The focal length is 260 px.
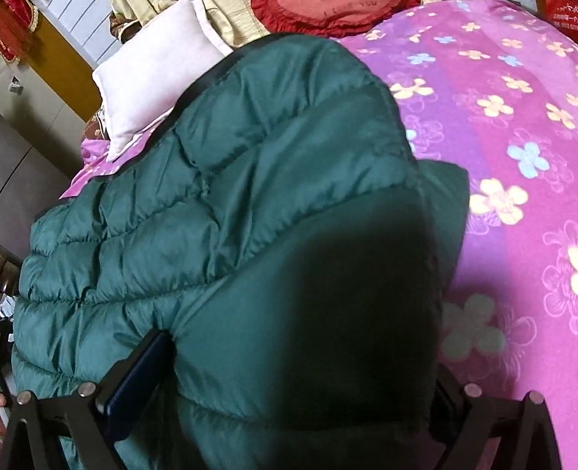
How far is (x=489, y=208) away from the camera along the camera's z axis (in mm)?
125

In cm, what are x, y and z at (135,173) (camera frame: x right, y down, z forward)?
(-8.9, -3.8, 13.2)

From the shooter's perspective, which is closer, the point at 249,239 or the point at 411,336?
the point at 411,336

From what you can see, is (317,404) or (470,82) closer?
(317,404)

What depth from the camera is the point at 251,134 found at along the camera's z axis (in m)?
0.091

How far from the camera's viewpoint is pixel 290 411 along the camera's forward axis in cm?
6.0

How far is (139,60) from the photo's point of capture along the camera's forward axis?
49.5cm

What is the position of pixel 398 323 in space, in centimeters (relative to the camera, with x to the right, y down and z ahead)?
(2.8, 2.2, 5.9)

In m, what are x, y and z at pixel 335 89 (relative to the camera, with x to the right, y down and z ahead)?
(0.016, -0.049, 0.078)

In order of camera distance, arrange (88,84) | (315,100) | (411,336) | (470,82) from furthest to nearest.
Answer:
(88,84), (470,82), (315,100), (411,336)

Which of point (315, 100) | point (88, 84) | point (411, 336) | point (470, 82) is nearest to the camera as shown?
point (411, 336)

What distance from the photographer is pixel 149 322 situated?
3.82 inches

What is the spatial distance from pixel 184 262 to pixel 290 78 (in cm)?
7.9

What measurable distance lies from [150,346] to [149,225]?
0.056 metres

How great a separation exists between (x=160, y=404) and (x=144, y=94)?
673mm

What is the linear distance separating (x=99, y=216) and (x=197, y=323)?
4.45 inches

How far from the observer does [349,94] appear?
76mm

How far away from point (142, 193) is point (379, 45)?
0.406m

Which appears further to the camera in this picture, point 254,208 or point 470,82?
point 470,82

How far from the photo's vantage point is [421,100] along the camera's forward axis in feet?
0.668

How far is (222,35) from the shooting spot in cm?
54.3

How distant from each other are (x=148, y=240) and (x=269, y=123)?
0.072 metres

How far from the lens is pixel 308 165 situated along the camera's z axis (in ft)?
0.249
